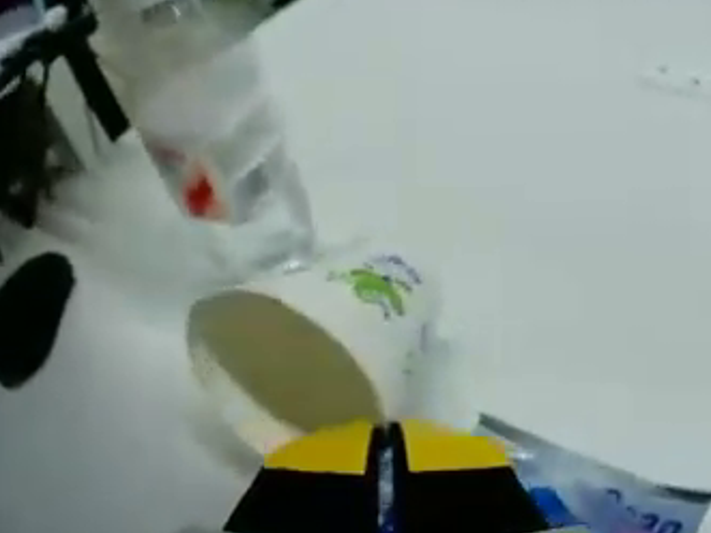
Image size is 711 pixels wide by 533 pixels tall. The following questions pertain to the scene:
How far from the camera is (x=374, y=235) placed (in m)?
0.257

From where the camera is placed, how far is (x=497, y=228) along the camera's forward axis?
9.57 inches

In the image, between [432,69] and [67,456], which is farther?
[432,69]

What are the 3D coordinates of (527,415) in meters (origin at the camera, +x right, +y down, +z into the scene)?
(0.071, 0.064, 0.175)

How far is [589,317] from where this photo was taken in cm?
19.7

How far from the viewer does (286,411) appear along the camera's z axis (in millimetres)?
141

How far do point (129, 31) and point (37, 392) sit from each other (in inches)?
8.63

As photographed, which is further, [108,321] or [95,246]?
[95,246]

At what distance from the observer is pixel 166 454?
0.632ft

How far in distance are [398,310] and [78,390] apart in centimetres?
20.3

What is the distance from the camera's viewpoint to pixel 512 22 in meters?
0.411

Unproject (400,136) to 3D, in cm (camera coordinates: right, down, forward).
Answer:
(3.2, -9.2, 31.2)

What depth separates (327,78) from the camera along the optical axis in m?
0.390

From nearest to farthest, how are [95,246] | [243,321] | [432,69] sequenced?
[243,321], [95,246], [432,69]

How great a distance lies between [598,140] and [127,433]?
33.7cm

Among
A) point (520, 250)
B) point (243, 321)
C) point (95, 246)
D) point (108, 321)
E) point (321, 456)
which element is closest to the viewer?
point (321, 456)

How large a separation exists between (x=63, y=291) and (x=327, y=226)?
0.615 ft

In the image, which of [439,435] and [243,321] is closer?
[439,435]

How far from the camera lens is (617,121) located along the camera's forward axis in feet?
0.923

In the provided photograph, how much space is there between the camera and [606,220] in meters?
0.230

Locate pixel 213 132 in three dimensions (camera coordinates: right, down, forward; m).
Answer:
(-0.053, -0.049, 0.159)

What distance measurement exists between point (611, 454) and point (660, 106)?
0.274 meters
